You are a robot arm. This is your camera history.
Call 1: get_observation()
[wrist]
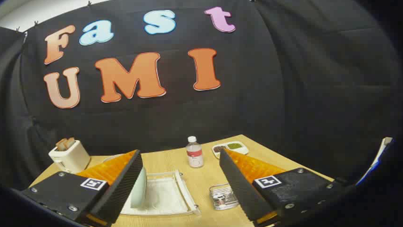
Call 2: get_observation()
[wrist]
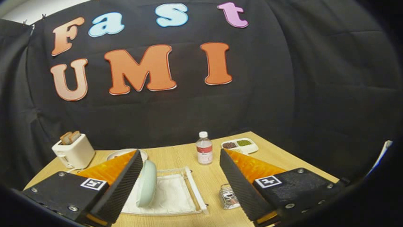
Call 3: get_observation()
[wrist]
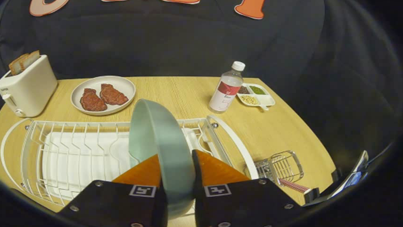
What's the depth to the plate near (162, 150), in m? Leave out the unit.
0.094
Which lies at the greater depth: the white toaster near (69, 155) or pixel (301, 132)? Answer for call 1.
pixel (301, 132)
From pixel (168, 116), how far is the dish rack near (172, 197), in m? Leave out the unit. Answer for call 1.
0.469
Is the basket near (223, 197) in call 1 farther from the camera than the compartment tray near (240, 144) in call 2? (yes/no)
no
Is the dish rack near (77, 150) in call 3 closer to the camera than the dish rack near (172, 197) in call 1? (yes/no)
yes
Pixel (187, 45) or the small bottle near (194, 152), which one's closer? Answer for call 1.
small bottle near (194, 152)
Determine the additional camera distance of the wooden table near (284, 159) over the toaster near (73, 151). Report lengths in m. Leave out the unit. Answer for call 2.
0.128
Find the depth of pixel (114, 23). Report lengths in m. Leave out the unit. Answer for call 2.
0.570
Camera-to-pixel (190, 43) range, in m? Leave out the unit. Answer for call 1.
0.737
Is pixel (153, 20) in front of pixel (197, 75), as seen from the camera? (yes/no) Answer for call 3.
yes
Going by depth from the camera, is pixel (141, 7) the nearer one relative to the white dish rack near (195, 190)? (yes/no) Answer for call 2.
no
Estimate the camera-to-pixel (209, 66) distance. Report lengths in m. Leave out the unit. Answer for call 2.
0.753
